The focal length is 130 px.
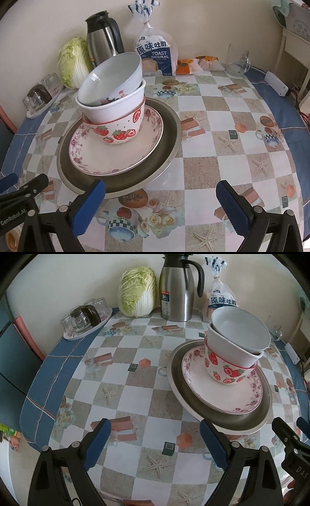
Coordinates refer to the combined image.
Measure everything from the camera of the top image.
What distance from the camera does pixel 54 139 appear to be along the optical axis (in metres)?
0.324

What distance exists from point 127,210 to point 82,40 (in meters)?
0.547

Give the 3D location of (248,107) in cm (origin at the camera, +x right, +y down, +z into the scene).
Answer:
(26.4, -6.1, 30.9)

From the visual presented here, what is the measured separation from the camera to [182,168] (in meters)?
0.228

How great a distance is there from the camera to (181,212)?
0.581 ft

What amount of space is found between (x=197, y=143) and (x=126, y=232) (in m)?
0.215

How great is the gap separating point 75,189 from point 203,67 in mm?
511

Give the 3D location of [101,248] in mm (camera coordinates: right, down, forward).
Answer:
(-96, 205, 140)

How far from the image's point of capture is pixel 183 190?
0.663 ft

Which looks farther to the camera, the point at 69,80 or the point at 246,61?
the point at 69,80

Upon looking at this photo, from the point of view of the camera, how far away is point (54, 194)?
0.697 ft

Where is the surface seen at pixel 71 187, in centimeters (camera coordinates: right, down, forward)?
(-12.2, 8.5, 15.0)

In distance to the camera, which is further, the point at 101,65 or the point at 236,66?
the point at 236,66

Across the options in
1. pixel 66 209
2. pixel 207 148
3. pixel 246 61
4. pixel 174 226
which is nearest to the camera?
pixel 66 209

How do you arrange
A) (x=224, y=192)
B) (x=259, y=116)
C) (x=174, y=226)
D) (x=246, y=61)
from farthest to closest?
1. (x=246, y=61)
2. (x=259, y=116)
3. (x=174, y=226)
4. (x=224, y=192)

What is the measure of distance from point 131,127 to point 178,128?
0.243 ft

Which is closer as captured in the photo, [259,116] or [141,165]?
[141,165]

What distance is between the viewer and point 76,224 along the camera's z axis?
0.051m

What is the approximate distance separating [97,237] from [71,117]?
0.358m

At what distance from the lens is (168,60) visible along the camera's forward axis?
0.393m

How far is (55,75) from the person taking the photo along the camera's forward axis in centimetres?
51.2

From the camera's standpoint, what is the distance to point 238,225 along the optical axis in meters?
0.055

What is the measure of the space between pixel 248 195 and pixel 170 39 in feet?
1.524
